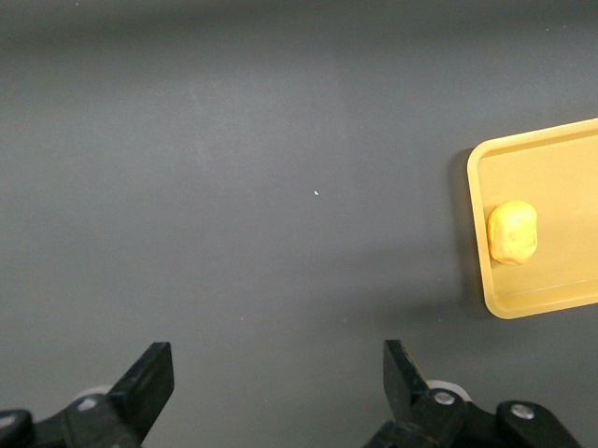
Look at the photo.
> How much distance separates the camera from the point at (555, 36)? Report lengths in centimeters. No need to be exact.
50 centimeters
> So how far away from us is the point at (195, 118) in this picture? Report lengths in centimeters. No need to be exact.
52 centimeters
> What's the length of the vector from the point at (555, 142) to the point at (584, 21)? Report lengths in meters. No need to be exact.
0.17 meters
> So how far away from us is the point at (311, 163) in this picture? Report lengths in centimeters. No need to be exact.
53 centimeters
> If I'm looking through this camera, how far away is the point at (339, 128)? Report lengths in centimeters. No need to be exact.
52 centimeters
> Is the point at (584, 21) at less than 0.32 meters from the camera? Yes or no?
no
